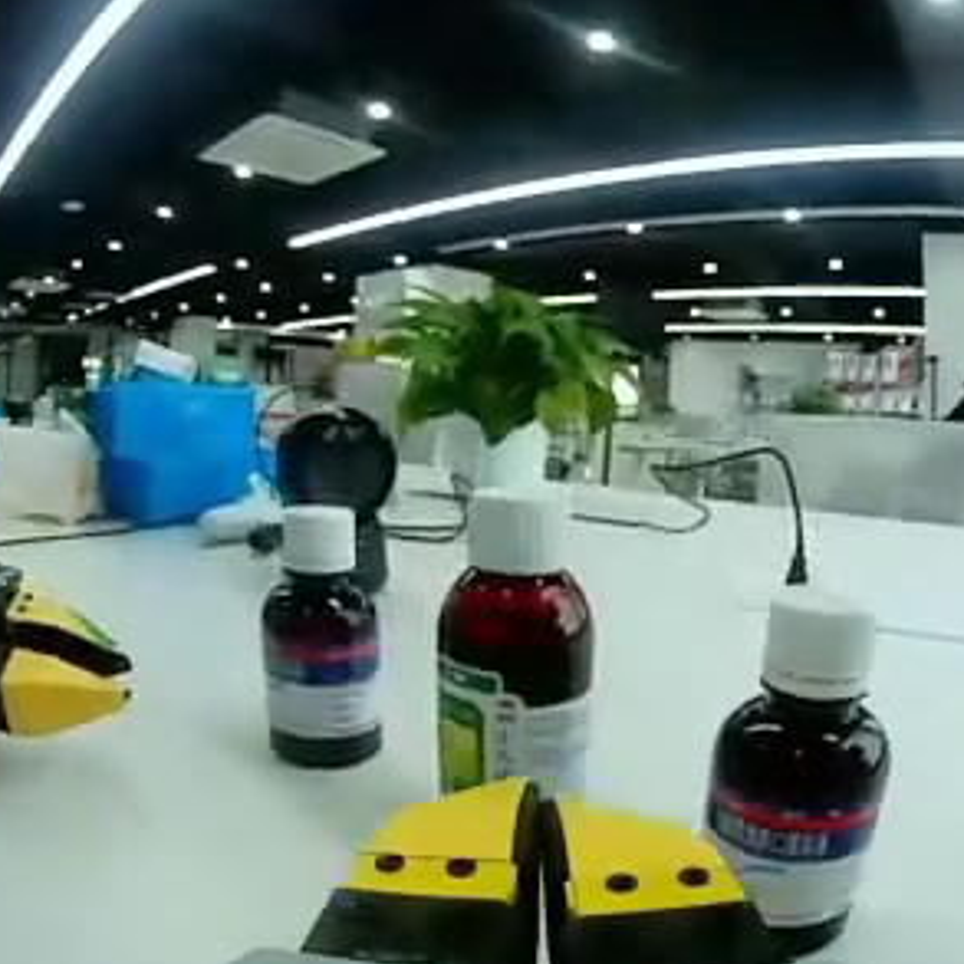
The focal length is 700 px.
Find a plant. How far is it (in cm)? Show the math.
Pixel: (508, 360)
Opposite edges: (407, 372), (624, 354)
Size in pixels = √((624 - 407)² + (372 - 354)²) = 218 px
Physical size ≈ 30.2 cm
Depth = focal length · physical size / size in pixels = 700 · 30.2 / 218 = 97.0 cm
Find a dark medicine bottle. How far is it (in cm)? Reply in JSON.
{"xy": [801, 771], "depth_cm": 14.2}
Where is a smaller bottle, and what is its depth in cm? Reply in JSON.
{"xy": [317, 613], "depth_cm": 23.9}
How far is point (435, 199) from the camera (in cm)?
482.0
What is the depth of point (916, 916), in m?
0.153
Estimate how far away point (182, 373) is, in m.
0.683
